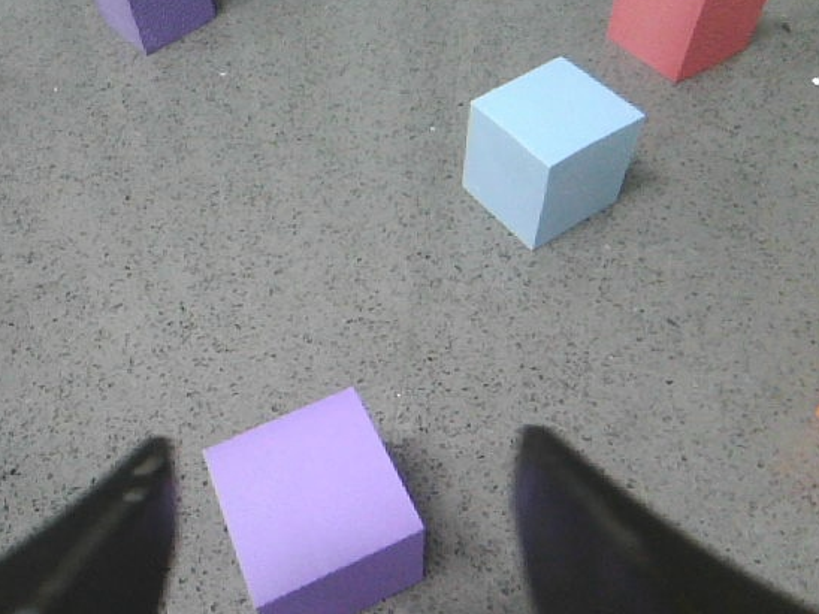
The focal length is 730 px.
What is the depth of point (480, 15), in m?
0.518
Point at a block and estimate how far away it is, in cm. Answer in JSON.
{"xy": [325, 526], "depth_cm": 24.9}
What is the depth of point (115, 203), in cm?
43.0
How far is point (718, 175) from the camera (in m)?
0.413
